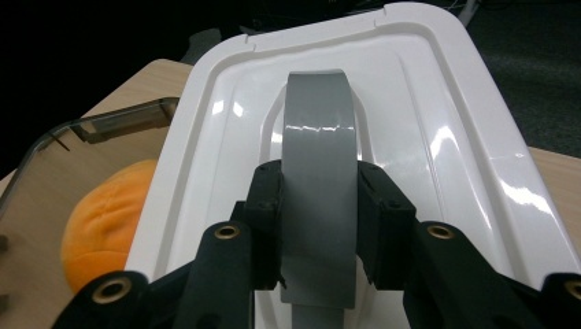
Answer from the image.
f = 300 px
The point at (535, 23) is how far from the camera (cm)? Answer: It's about 151.5 cm away.
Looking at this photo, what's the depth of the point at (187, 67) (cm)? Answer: Roughly 57.2 cm from the viewpoint.
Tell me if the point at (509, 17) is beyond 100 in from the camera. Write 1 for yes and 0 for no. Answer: 0
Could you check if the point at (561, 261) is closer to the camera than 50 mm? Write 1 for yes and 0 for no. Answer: 0
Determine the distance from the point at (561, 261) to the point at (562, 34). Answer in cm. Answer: Around 193.4 cm.
